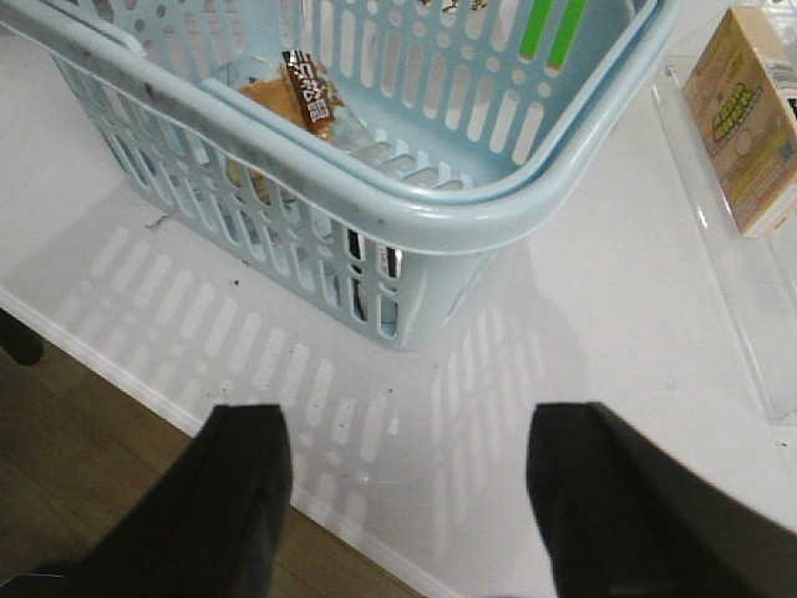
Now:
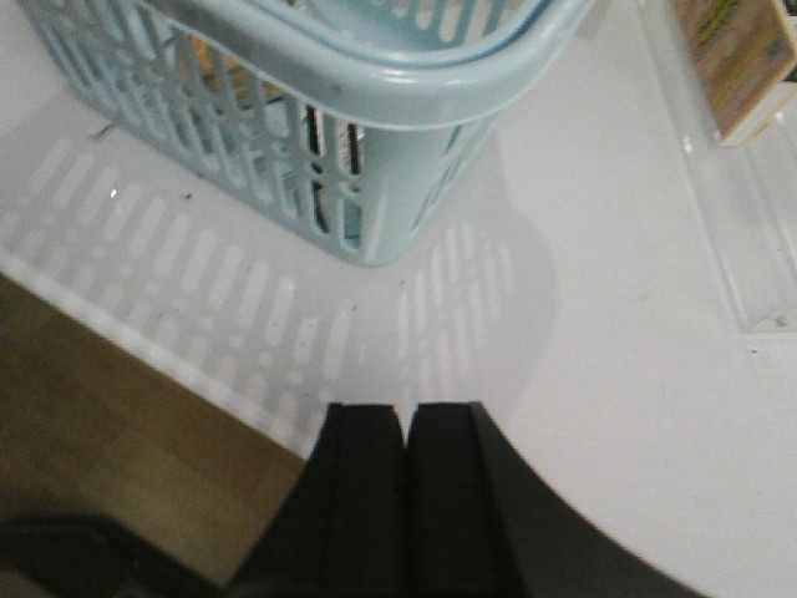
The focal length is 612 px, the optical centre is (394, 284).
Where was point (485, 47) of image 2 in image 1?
[513, 184]
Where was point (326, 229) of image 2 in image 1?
[364, 317]
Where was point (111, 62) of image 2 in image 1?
[174, 168]
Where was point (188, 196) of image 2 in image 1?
[236, 282]
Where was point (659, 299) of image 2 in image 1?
[686, 388]
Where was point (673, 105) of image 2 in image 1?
[697, 194]
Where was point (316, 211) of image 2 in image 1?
[355, 300]
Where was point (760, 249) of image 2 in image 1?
[786, 338]
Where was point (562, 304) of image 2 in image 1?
[590, 391]
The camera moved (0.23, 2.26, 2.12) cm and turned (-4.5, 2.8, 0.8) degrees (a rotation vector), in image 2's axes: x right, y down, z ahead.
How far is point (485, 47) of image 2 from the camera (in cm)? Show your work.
Same point in image 1: (513, 184)
Lens distortion: small
Without the rotation = (513, 184) rotated by (4.5, -2.8, -0.8) degrees = (482, 133)
Shift in y = 133 − 47 = 86 px
Pixels from centre = 133 − 284 = -151 px
Depth = (focal length × move down − pixels from centre × move ahead) ÷ shift = (612 × 2.26 − (-151) × 2.12) ÷ 86 = (1383.12 − (-320.12)) ÷ 86 = 1703.24 ÷ 86 = 19.8 cm
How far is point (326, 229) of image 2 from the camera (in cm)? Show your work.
Same point in image 1: (364, 317)
Lens distortion: small
Without the rotation = (364, 317) rotated by (4.5, -2.8, -0.8) degrees = (334, 270)
Shift in y = 270 − 229 = 41 px
Pixels from centre = 270 − 284 = -14 px
Depth = (focal length × move down − pixels from centre × move ahead) ÷ shift = (612 × 2.26 − (-14) × 2.12) ÷ 41 = (1383.12 − (-29.68)) ÷ 41 = 1412.8 ÷ 41 = 34.5 cm
